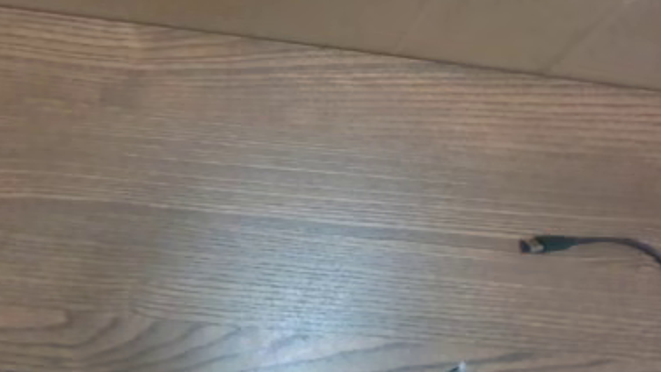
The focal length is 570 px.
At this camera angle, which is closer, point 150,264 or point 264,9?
point 150,264

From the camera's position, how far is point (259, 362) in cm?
43.6

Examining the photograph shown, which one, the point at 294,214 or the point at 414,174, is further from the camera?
the point at 414,174

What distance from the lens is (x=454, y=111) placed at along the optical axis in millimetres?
544

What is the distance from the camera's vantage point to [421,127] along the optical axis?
531 mm

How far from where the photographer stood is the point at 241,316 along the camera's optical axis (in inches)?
17.42

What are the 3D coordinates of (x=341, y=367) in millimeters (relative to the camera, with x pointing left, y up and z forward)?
(-8, -143, 451)

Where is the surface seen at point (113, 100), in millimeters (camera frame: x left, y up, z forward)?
(184, 73, 468)

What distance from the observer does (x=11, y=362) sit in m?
0.39

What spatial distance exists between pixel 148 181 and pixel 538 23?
34.5 centimetres

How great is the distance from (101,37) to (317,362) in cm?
33.1

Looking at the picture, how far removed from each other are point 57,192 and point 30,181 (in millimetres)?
23

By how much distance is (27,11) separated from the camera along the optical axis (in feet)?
1.55

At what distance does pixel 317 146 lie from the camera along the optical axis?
50.1 centimetres

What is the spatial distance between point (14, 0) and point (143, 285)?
27.1 cm

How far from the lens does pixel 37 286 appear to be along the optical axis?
410 mm

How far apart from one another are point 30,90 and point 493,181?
1.340 ft

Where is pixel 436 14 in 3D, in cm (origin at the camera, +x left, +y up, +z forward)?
(-8.4, 13.9, 49.0)

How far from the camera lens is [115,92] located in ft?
1.54

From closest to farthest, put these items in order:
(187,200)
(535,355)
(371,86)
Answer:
(187,200)
(535,355)
(371,86)

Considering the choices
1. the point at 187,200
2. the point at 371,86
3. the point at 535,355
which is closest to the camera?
the point at 187,200

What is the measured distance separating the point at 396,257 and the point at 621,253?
0.21m
